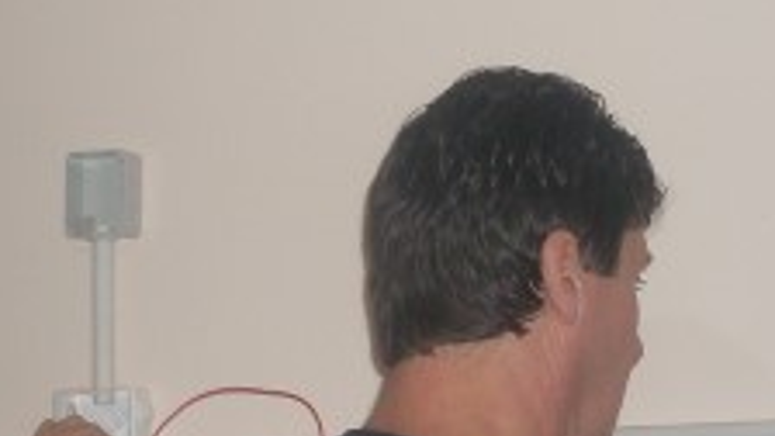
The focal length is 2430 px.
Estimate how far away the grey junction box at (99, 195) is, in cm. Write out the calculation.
Endpoints: (104, 149), (104, 240)
True span ≈ 9.5 cm
Span in pixels = 240 - 149 = 91 px
Distance = focal length × true span / span in pixels = 2430 × 9.5 / 91 = 253.7 cm
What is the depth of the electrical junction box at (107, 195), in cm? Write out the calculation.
Endpoints: (103, 149), (103, 240)
True span ≈ 9.5 cm
Span in pixels = 240 - 149 = 91 px
Distance = focal length × true span / span in pixels = 2430 × 9.5 / 91 = 253.7 cm
